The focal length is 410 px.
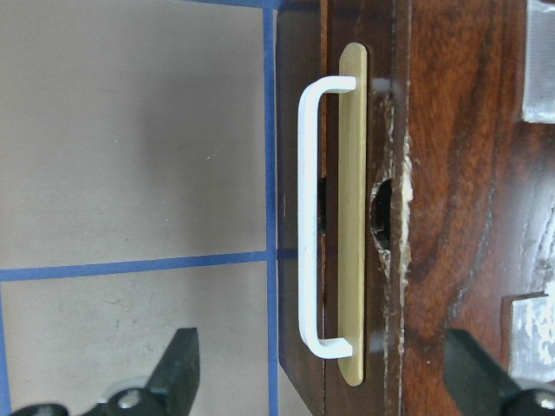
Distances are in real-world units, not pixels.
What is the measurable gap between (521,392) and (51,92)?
1.178 feet

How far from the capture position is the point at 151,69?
0.342 metres

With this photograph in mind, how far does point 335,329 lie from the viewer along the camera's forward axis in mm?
254

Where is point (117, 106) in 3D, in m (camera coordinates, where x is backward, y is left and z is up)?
(-0.338, 0.139, 0.084)

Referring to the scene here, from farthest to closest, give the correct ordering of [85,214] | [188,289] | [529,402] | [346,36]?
[188,289]
[85,214]
[346,36]
[529,402]

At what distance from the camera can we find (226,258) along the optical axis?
1.233ft

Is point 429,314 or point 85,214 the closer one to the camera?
point 429,314

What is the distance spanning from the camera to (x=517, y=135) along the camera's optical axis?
201 millimetres

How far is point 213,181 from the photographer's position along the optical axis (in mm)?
366

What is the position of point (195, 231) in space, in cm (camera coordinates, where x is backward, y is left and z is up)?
(-36.7, 8.1, -2.2)

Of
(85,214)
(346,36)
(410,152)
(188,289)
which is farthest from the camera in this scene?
(188,289)

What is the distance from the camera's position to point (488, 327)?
21.2cm

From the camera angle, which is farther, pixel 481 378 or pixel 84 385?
pixel 84 385

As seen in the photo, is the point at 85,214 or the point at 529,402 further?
the point at 85,214

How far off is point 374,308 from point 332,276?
43mm

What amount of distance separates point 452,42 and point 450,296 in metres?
0.120

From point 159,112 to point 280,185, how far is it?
0.122m

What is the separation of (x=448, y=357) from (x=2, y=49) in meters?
0.366

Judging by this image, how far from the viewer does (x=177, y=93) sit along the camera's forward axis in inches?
13.78

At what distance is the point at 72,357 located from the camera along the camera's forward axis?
35.1 cm

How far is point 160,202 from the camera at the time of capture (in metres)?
0.356

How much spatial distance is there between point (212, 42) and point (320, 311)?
9.65 inches

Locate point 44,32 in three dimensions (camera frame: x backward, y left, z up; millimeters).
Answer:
(-317, 189, 137)
